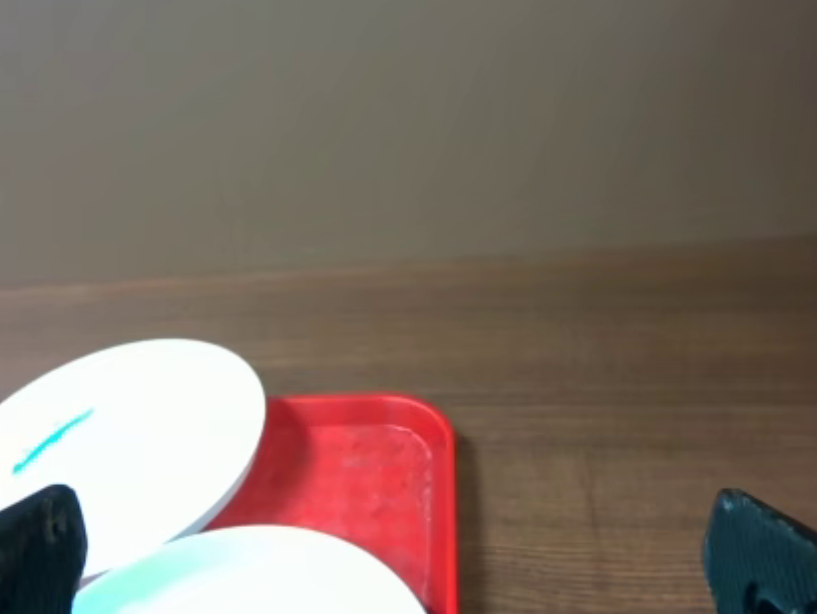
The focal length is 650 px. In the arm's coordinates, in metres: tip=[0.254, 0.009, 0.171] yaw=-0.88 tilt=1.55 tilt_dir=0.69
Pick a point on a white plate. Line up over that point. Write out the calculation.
White plate: at (104, 447)
Spot straight below the gripper: below the image
Offset right in the image ~ -0.200 m
Offset up in the image ~ 0.245 m
Image right, in the arm's axes = (cos(yaw), sin(yaw)) = (cos(-0.88), sin(-0.88)) = (0.637, -0.771)
Image up, in the arm's axes = (-sin(yaw), cos(yaw)) = (0.771, 0.637)
Move = offset right * image right + offset up * image up = -0.200 * (0.637, -0.771) + 0.245 * (0.771, 0.637) = (0.061, 0.310) m
Goal = tip + move = (0.254, 0.009) + (0.061, 0.310) = (0.315, 0.319) m
Length of the move = sqrt(0.061**2 + 0.310**2) = 0.316 m
Lined up to begin with (within 0.02 m)? 0.316 >= 0.02, so no
